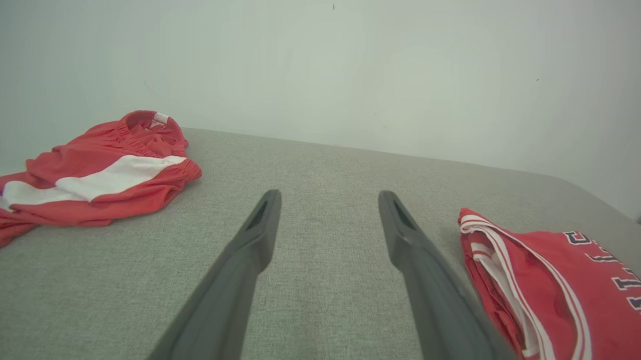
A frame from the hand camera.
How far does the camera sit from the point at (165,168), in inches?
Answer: Estimated at 9.9 in.
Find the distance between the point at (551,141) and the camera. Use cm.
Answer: About 71.5 cm.
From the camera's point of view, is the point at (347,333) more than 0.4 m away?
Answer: No
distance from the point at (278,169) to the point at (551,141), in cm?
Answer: Roughly 86.5 cm.
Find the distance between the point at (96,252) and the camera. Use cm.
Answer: Roughly 19.5 cm from the viewpoint.
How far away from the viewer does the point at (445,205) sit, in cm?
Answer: Estimated at 33.2 cm.
